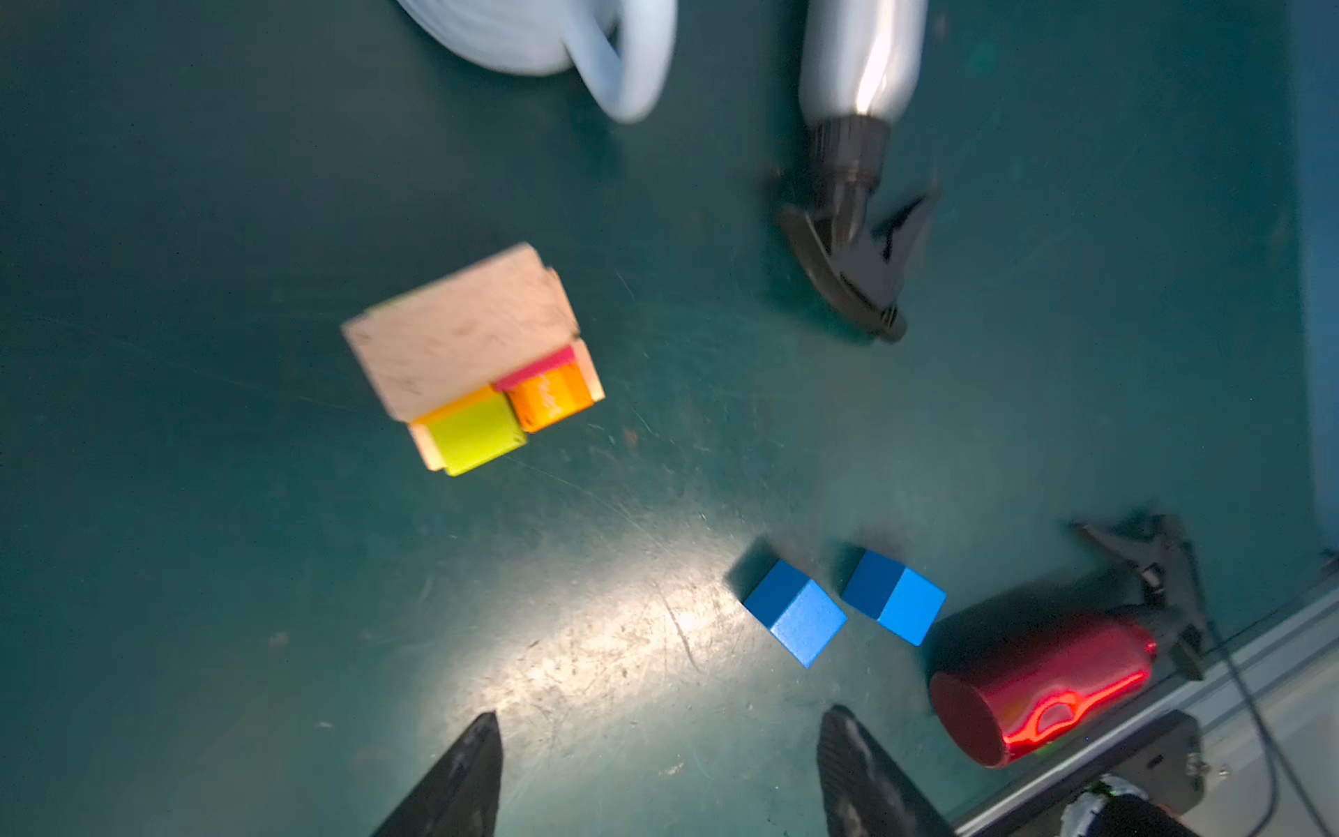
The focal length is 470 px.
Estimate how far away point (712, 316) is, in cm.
21.9
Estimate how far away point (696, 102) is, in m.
0.206
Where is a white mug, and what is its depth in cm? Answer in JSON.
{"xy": [518, 36], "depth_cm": 16.3}
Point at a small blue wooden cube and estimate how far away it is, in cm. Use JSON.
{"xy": [788, 602], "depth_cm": 21.6}
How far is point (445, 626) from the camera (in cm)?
20.6
